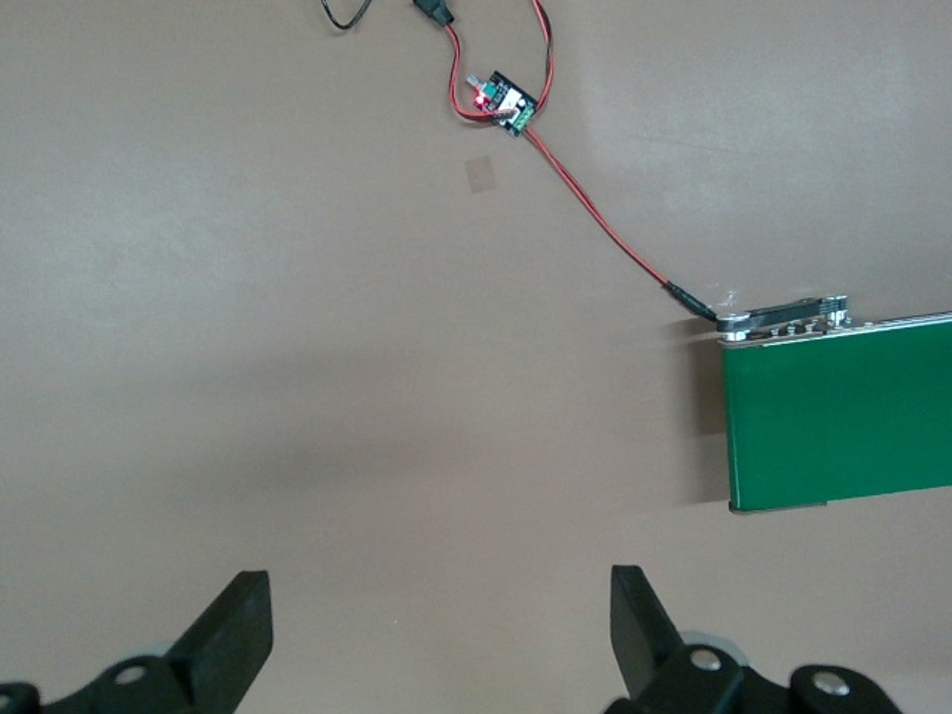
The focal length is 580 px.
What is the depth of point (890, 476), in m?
0.497
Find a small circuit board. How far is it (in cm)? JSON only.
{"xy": [497, 95], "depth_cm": 50.2}
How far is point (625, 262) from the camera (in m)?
0.538
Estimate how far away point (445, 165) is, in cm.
52.4
